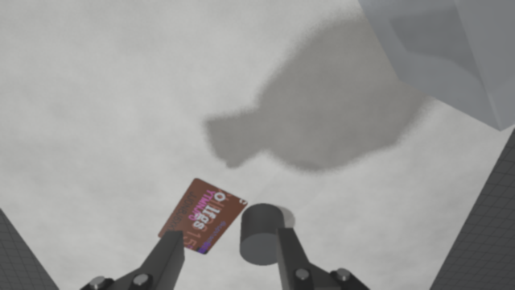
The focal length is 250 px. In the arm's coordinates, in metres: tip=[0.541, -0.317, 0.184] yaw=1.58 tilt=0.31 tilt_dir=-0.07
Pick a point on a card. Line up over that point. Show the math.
Card: pixel (203, 215)
Where the gripper would land: (238, 156)
Gap right in the picture ≈ -0.036 m
Gap up in the picture ≈ -0.064 m
Picture right, in the arm's axes = (cos(yaw), sin(yaw)) = (cos(1.58), sin(1.58)) = (-0.009, 1.000)
Picture up, in the arm's axes = (-sin(yaw), cos(yaw)) = (-1.000, -0.009)
Move = gap right × picture right + gap up × picture up = -0.036 × (-0.009, 1.000) + (-0.064) × (-1.000, -0.009) = (0.064, -0.035) m
New position = tip + move = (0.541, -0.317) + (0.064, -0.035) = (0.605, -0.352) m
Length of the move = √(0.064² + (-0.035)²) = 0.073 m
Lined up before the move (within 0.02 m)? 0.073 ≥ 0.02, so no
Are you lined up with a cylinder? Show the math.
Cylinder: pixel (260, 234)
Where the gripper would land: (238, 156)
Gap right in the picture ≈ 0.017 m
Gap up in the picture ≈ -0.051 m
Picture right, in the arm's axes = (cos(yaw), sin(yaw)) = (cos(1.58), sin(1.58)) = (-0.009, 1.000)
Picture up, in the arm's axes = (-sin(yaw), cos(yaw)) = (-1.000, -0.009)
Move = gap right × picture right + gap up × picture up = 0.017 × (-0.009, 1.000) + (-0.051) × (-1.000, -0.009) = (0.051, 0.017) m
New position = tip + move = (0.541, -0.317) + (0.051, 0.017) = (0.592, -0.300) m
Length of the move = √(0.051² + 0.017²) = 0.054 m
Lined up (within 0.02 m)? 0.054 ≥ 0.02, so no
